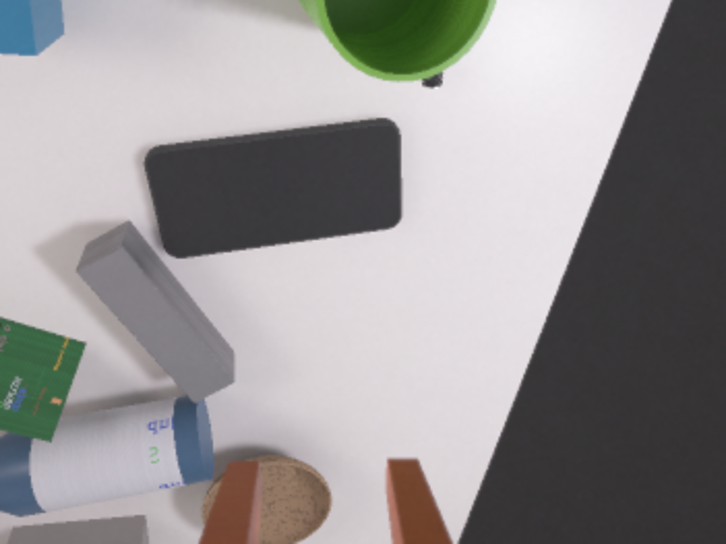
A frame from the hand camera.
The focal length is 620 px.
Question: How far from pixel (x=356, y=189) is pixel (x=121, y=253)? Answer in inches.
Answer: 5.4 inches.

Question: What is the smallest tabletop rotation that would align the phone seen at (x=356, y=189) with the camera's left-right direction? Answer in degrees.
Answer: 3°.

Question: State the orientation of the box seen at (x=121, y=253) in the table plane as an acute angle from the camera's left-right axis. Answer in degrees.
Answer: 64°.

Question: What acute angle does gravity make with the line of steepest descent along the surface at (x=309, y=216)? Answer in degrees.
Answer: 90°.

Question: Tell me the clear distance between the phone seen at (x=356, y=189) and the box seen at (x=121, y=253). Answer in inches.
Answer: 0.3 inches.

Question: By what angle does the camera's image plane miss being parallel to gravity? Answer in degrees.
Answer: 57°.

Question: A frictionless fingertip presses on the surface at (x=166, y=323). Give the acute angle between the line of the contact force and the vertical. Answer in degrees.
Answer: 1°.

